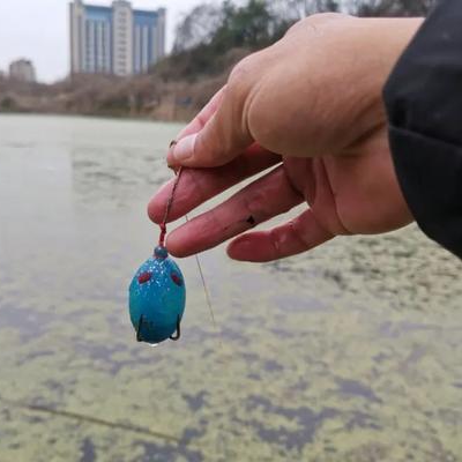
How long is the blue frog lure located at column 157, row 291 from one end to the other (cm)? A rough figure will do. Answer in JSON.
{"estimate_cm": 8}
What gripper opening do I need for the blue frog lure located at column 157, row 291 (cm)? A rough figure will do. Answer in JSON.
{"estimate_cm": 3}
